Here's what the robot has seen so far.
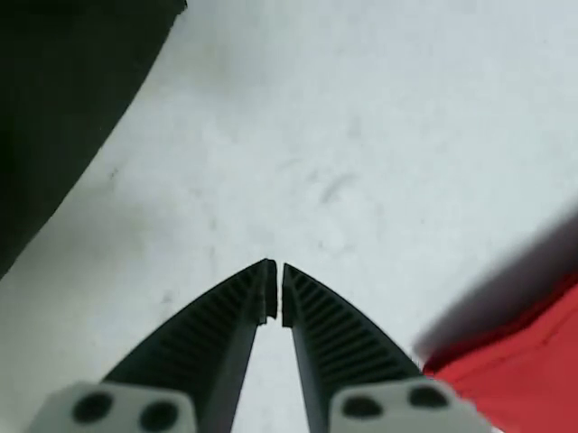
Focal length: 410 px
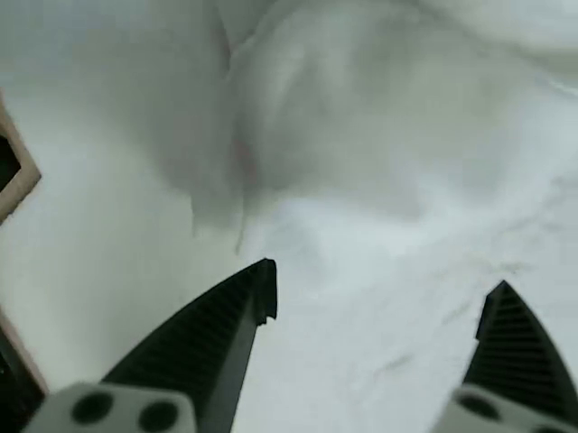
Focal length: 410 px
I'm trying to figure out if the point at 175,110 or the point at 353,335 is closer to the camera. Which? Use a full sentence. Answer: Between the point at 353,335 and the point at 175,110, the nearer to the camera turns out to be the point at 175,110.
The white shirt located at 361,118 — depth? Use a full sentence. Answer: The range from the camera to the white shirt located at 361,118 is 16.5 cm.
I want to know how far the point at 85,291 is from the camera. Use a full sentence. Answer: From the lens, the point at 85,291 is about 19.3 cm away.
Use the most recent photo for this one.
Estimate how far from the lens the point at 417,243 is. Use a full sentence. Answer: In camera coordinates, the point at 417,243 has a depth of 18.6 cm.
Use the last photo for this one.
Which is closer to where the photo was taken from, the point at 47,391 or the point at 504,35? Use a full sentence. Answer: Comparing the point at 47,391 and the point at 504,35, the smaller distance from the camera belongs to the point at 504,35.
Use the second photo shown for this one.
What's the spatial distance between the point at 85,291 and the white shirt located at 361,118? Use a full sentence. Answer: Taking depth into account, the point at 85,291 and the white shirt located at 361,118 are 14.9 cm apart.
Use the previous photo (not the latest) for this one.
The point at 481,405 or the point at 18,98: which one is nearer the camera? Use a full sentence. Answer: Between the point at 481,405 and the point at 18,98, the one that comes first in depth is the point at 18,98.
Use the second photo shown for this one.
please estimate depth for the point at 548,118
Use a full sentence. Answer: The camera is separated from the point at 548,118 by 16.6 cm.
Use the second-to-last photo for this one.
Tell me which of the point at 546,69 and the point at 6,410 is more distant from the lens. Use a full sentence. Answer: Of the point at 546,69 and the point at 6,410, the one sitting further away is the point at 6,410.
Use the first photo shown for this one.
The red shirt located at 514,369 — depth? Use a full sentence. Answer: From the lens, the red shirt located at 514,369 is about 19.4 cm away.
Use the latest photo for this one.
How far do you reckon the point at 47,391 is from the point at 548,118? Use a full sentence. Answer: The distance from the point at 47,391 to the point at 548,118 is 27.4 cm.
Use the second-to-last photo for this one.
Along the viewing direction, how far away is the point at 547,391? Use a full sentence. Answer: Seen from the camera, the point at 547,391 lies at a depth of 19.8 cm.
